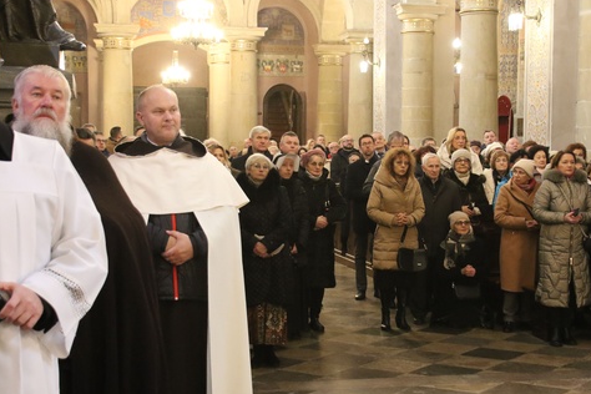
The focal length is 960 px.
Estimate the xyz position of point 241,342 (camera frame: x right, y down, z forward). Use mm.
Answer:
(-252, 675, 4455)

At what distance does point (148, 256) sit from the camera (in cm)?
391

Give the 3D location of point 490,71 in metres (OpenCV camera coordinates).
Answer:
(3.01, -1.93, 14.77)

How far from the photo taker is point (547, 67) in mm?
11364

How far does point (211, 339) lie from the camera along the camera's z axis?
4.39m

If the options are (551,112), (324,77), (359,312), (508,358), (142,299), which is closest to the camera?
(142,299)

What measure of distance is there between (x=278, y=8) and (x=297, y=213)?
69.7 feet

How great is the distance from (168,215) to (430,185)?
4408 mm

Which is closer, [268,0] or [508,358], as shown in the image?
[508,358]

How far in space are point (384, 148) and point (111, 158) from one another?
8116 millimetres

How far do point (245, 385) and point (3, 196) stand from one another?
1.97 meters

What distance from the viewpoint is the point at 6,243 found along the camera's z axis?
273 cm

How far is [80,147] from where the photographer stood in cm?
384

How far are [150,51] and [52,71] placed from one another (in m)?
25.4

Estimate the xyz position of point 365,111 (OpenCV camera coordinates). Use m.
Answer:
(1.66, -2.00, 22.57)

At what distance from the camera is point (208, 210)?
14.7 feet

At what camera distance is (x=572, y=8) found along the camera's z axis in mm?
11151

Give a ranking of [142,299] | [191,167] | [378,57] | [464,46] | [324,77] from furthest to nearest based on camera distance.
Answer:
[324,77]
[378,57]
[464,46]
[191,167]
[142,299]

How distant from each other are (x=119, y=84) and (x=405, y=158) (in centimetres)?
1549

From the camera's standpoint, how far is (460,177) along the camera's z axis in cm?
876

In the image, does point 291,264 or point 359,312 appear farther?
point 359,312

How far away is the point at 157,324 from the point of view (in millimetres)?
3832

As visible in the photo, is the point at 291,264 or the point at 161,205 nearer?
the point at 161,205
